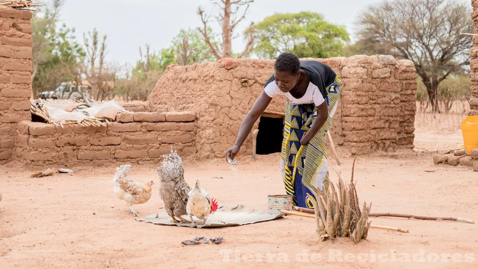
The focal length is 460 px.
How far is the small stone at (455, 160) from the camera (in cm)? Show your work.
Edge pixels: (447, 163), (462, 156)
Real size ≈ 29.9 cm
Size in the image = √((462 − 447)² + (163 − 156)²) = 17 px
Depth = focal length × real size ÷ size in the image = 460 × 29.9 ÷ 17 = 809.1 cm
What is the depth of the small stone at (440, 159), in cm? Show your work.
Edge pixels: (432, 159), (448, 157)
Real size ≈ 30.0 cm
Size in the image = √((448 − 432)² + (159 − 157)²) = 16 px
Depth = focal length × real size ÷ size in the image = 460 × 30.0 ÷ 16 = 862.5 cm
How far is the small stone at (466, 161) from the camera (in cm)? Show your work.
Edge pixels: (459, 161), (473, 161)
Real size ≈ 25.0 cm
Size in the image = 473 − 459 = 14 px
Depth = focal length × real size ÷ size in the image = 460 × 25.0 ÷ 14 = 821.4 cm
